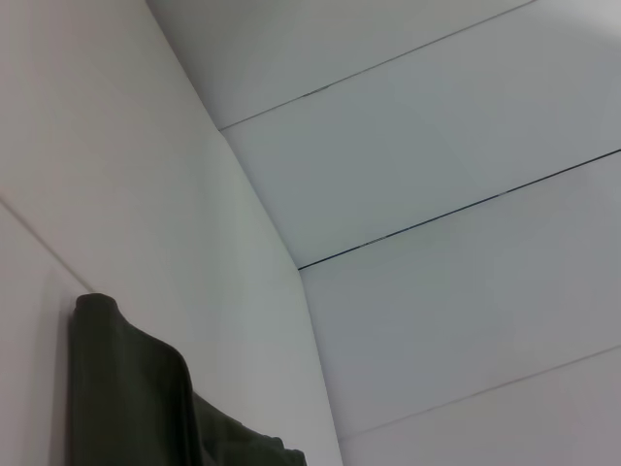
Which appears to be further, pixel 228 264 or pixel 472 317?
pixel 472 317

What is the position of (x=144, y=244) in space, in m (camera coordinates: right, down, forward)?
(-0.133, 0.006, 0.495)

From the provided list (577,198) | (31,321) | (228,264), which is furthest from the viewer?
(577,198)

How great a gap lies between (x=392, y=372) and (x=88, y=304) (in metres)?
0.76

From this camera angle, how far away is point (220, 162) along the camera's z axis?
89.1cm

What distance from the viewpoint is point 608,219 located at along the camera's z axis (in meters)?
1.07

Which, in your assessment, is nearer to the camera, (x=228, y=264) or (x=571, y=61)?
(x=228, y=264)

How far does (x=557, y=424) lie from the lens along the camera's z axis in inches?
35.14

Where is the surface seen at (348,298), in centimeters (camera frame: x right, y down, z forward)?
(8.9, 12.1, 116.2)

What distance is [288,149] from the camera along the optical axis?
1.04m

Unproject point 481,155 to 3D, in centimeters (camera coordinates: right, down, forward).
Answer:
(33.4, -15.3, 111.5)

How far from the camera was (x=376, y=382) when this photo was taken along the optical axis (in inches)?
40.68

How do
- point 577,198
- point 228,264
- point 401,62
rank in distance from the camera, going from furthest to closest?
point 577,198
point 401,62
point 228,264

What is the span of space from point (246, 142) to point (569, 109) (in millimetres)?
581

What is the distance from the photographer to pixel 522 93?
3.404ft

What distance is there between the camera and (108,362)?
0.34 metres

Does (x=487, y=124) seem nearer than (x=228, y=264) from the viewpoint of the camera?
No

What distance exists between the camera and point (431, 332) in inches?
41.61

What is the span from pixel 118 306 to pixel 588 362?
2.589ft

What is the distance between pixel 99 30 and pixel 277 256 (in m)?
0.56

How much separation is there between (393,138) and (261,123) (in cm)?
24.1

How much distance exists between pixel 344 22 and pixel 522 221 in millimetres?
515

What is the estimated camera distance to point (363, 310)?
1.14m
